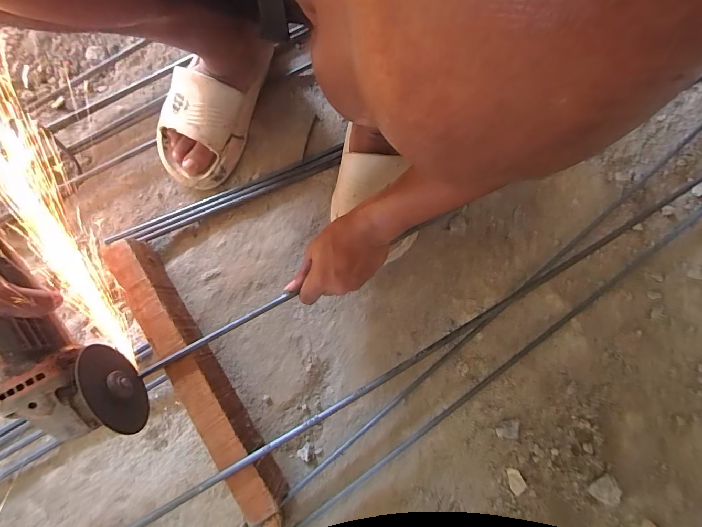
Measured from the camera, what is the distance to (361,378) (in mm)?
439

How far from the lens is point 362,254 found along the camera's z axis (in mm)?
379

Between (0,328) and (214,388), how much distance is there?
19.8 centimetres

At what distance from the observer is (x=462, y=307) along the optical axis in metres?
0.458

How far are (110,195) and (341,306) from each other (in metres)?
0.383

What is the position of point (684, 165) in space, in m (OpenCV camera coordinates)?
(0.490, -0.144, 0.494)

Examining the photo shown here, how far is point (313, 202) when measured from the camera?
19.16 inches

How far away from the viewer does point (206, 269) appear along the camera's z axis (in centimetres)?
47.1

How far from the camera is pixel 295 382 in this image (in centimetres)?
44.5

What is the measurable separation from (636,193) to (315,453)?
1.885ft

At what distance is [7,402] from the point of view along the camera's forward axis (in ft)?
0.952

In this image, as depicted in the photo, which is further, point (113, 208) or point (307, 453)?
point (113, 208)

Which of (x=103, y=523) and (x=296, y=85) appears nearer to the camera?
(x=103, y=523)

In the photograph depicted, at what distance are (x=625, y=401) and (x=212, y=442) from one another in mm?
520

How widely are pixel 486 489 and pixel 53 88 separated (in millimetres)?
890

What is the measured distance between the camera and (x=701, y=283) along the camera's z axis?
1.509 feet

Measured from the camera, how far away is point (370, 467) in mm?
425

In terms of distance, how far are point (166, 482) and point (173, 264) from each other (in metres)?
0.277

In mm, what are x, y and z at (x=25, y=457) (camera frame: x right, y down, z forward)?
(-402, 240, 416)

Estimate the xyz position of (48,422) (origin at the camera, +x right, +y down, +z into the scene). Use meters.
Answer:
(-0.275, 0.145, 0.306)
